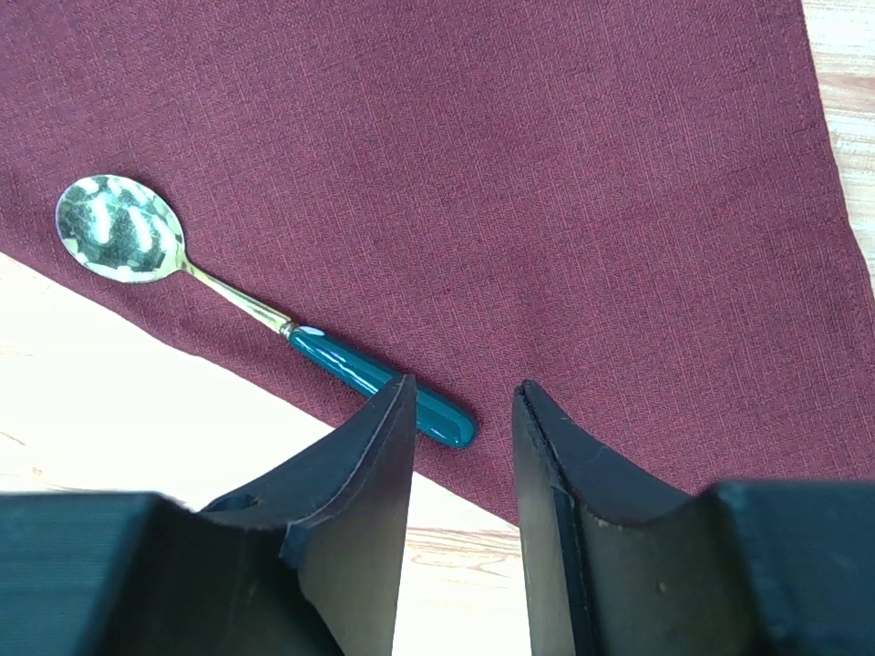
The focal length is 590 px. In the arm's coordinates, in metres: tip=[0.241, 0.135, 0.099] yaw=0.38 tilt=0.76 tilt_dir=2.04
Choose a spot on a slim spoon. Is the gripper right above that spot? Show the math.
Slim spoon: pixel (120, 233)
Spot straight below the gripper: (482, 342)
Offset right in the image: about -0.142 m
Offset up in the image: about 0.044 m
Image right, in the arm's axes = (cos(yaw), sin(yaw)) = (cos(0.38), sin(0.38)) = (0.929, 0.371)
Image up, in the arm's axes = (-sin(yaw), cos(yaw)) = (-0.371, 0.929)
Move = offset right * image right + offset up * image up = -0.142 * (0.929, 0.371) + 0.044 * (-0.371, 0.929) = (-0.148, -0.012) m
Goal = tip + move = (0.241, 0.135) + (-0.148, -0.012) = (0.093, 0.123) m
Length of the move = sqrt((-0.148)^2 + (-0.012)^2) = 0.148 m
Lined up (within 0.02 m)? 0.148 >= 0.02, so no
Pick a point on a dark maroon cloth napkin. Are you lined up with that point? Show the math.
Dark maroon cloth napkin: pixel (513, 183)
Spot straight below the gripper: (482, 342)
Offset right in the image: about 0.012 m
Offset up in the image: about 0.061 m
Image right, in the arm's axes = (cos(yaw), sin(yaw)) = (cos(0.38), sin(0.38)) = (0.929, 0.371)
Image up, in the arm's axes = (-sin(yaw), cos(yaw)) = (-0.371, 0.929)
Move = offset right * image right + offset up * image up = 0.012 * (0.929, 0.371) + 0.061 * (-0.371, 0.929) = (-0.011, 0.061) m
Goal = tip + move = (0.241, 0.135) + (-0.011, 0.061) = (0.230, 0.196) m
Length of the move = sqrt((-0.011)^2 + 0.061^2) = 0.062 m
Lined up (within 0.02 m)? 0.062 >= 0.02, so no
